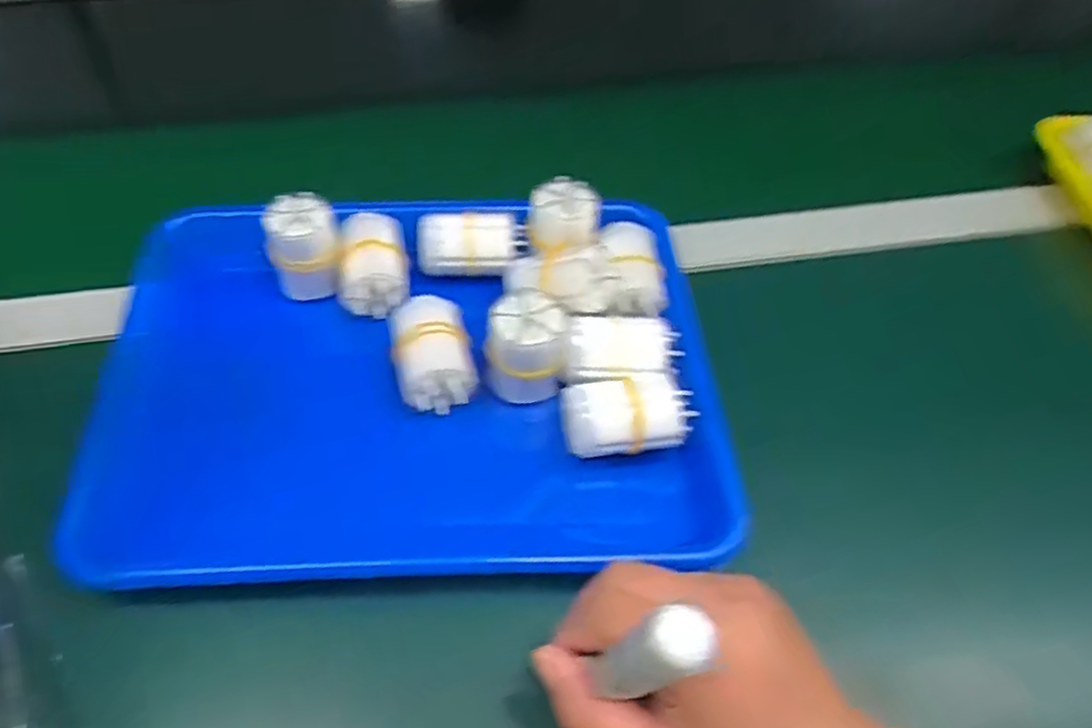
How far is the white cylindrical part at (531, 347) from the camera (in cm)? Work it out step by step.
Edge pixels: (526, 289), (526, 404)
Physical size ~ 6.3 cm
Size in pixels = 404 - 289 = 115 px
Focal length ~ 730 px
Depth = focal length * physical size / size in pixels = 730 * 6.3 / 115 = 40.0 cm
